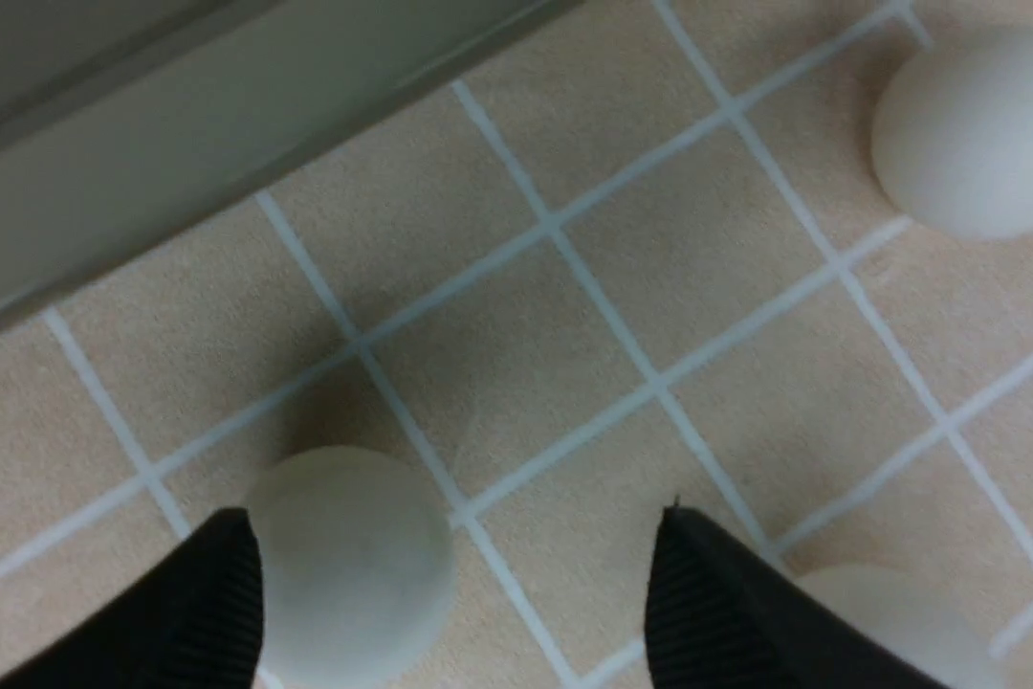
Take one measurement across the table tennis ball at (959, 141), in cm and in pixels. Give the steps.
True size ≈ 3.8 cm
Edges: (959, 43), (959, 236)
Size in the image = 236 - 43 = 193 px
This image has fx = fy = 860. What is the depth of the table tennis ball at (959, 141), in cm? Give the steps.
Depth = focal length × true size / size in the image = 860 × 3.8 / 193 = 16.9 cm
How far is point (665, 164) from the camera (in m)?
0.187
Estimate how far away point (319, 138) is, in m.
0.092
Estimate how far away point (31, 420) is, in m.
0.167
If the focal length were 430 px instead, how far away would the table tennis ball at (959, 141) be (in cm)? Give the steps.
Depth = focal length × true size / size in the image = 430 × 3.8 / 193 = 8.5 cm
